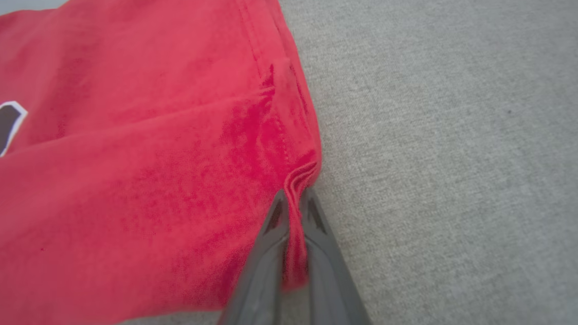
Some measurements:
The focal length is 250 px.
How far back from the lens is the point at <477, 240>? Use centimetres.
8.5
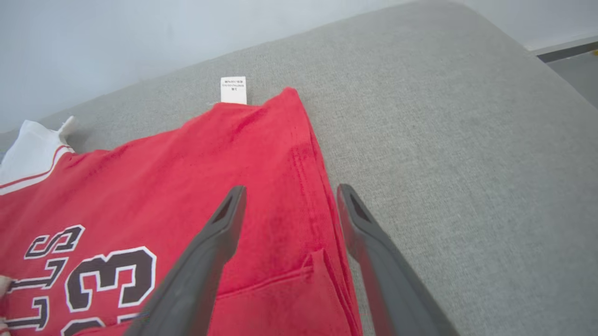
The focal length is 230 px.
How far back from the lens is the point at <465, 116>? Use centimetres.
20.3
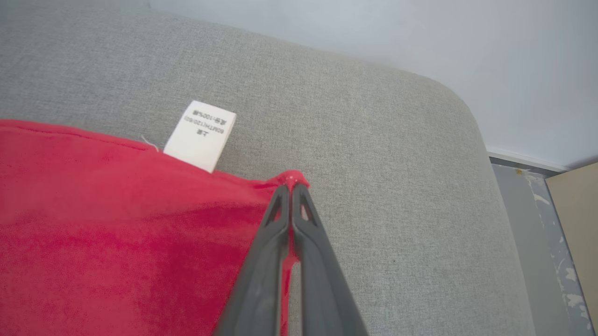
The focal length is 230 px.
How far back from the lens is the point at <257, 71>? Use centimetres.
22.5
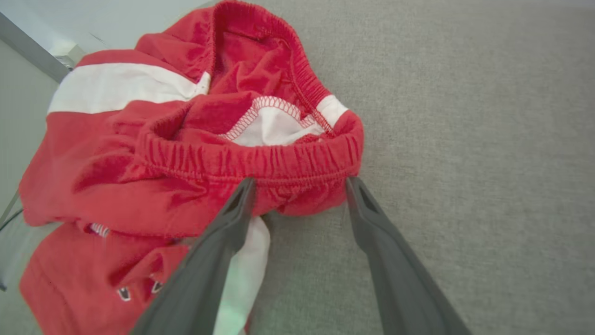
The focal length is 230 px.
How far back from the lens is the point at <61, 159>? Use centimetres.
13.9
